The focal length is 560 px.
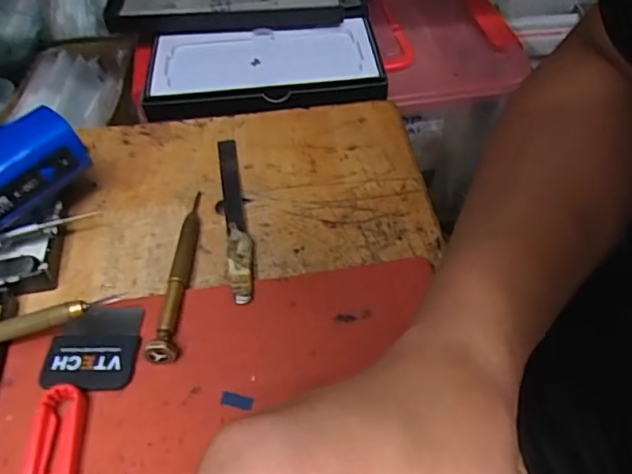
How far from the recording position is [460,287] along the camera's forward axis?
0.204 meters

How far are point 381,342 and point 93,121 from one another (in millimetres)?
352

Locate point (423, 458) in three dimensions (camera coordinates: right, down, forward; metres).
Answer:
(0.027, 0.056, 0.143)

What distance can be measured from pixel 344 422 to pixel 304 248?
6.38 inches

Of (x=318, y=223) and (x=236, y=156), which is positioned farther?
(x=236, y=156)

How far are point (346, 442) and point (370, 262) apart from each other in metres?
0.159

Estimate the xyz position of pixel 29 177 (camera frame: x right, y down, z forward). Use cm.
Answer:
(-13.7, -2.9, 27.3)

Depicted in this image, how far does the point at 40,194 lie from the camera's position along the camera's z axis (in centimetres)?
28.1

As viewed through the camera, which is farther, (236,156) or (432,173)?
(432,173)

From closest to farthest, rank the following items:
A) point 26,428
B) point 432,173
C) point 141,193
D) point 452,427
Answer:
point 452,427, point 26,428, point 141,193, point 432,173

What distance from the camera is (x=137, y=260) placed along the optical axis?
0.300m

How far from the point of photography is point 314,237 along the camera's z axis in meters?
0.306

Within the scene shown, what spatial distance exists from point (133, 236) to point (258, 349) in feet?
0.341

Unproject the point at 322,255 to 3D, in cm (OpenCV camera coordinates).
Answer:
(0.3, 1.0, 29.9)

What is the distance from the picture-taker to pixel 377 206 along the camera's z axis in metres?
0.318

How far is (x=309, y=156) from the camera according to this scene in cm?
34.6

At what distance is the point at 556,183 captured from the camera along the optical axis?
245 mm

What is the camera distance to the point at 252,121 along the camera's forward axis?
14.51 inches

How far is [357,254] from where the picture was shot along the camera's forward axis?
0.978ft

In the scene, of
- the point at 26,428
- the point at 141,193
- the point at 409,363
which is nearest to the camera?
the point at 409,363

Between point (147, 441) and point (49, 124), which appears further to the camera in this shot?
point (49, 124)

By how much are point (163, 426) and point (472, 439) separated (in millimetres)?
138

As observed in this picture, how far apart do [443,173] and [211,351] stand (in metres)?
0.308
